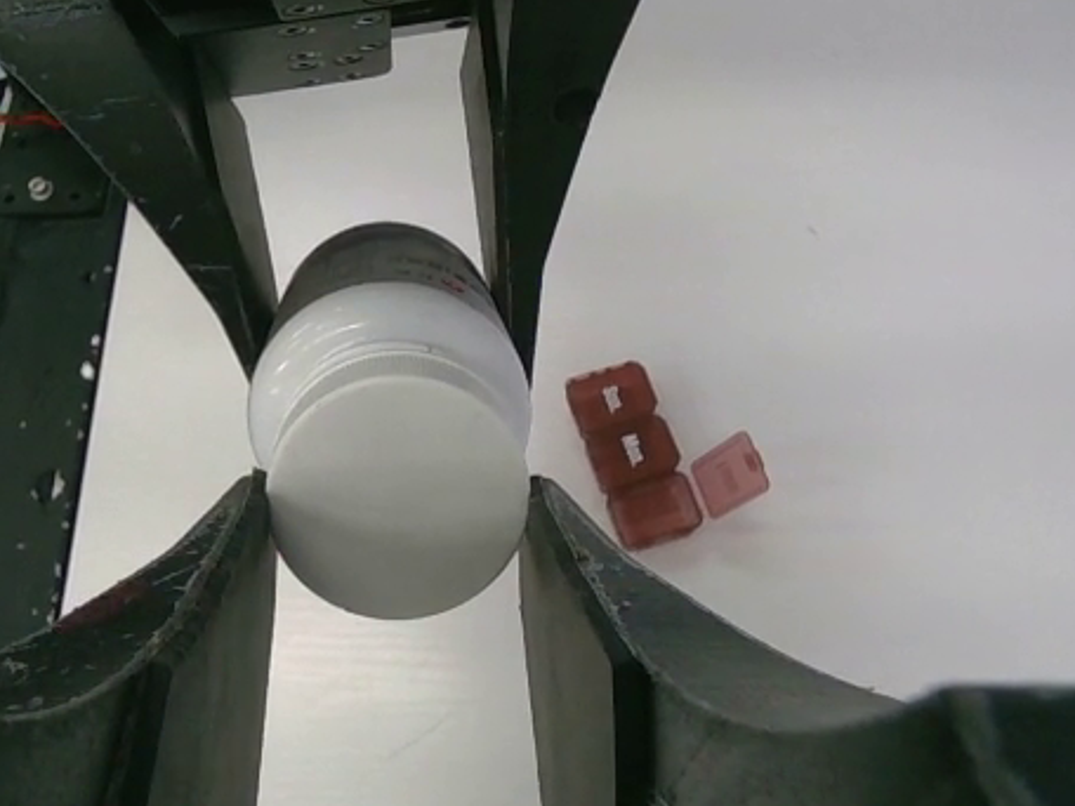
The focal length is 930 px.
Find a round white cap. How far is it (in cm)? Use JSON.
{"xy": [399, 474], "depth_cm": 13.2}
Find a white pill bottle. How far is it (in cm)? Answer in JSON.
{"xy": [390, 387], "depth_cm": 13.0}
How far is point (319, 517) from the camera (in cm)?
13.3
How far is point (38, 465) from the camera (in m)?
0.48
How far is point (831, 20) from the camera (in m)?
0.55
